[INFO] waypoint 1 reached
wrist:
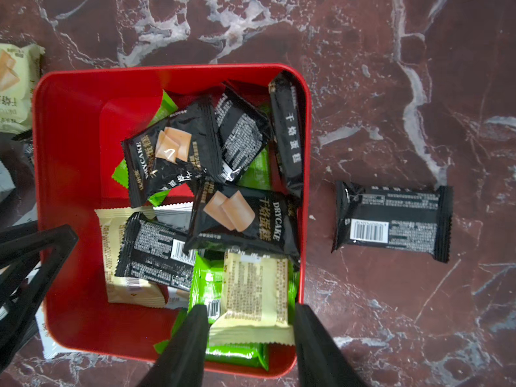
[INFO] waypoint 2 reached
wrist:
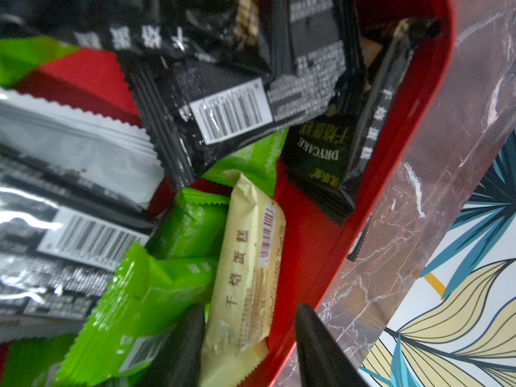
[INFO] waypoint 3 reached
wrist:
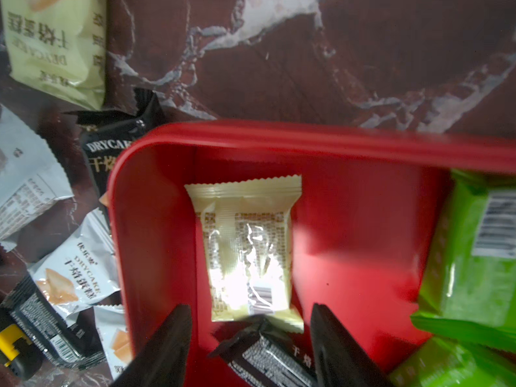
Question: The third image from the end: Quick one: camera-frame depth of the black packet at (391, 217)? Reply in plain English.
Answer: The image puts the black packet at (391, 217) at a depth of 171 millimetres.

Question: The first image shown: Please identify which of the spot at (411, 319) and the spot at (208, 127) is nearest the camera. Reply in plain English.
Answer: Weighing the spot at (411, 319) against the spot at (208, 127) for camera distance, the nearer is the spot at (208, 127).

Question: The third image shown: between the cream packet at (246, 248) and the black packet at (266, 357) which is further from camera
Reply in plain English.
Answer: Comparing the cream packet at (246, 248) with the black packet at (266, 357), the object at greater depth is the black packet.

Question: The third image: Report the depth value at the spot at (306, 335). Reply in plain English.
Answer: The image puts the spot at (306, 335) at a depth of 136 millimetres.

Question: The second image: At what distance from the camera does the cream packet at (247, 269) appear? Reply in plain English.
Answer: The estimated depth of the cream packet at (247, 269) from the camera is 89 millimetres.

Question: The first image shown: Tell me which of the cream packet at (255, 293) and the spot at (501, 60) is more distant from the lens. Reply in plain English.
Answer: Of the two, the cream packet at (255, 293) and the spot at (501, 60), the farther is the spot at (501, 60).

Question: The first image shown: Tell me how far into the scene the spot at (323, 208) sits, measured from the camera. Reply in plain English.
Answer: Measured from the camera, the spot at (323, 208) is 189 millimetres away.

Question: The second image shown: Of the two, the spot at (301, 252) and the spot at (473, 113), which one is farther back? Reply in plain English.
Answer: Of the two, the spot at (301, 252) and the spot at (473, 113), the farther is the spot at (473, 113).

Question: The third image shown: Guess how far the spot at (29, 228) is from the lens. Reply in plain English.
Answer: The distance from the camera to the spot at (29, 228) is 156 millimetres.

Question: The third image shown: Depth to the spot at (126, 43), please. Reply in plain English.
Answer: In camera coordinates, the spot at (126, 43) has a depth of 104 millimetres.

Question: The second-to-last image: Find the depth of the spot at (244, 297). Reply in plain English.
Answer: The spot at (244, 297) is at a depth of 88 millimetres.

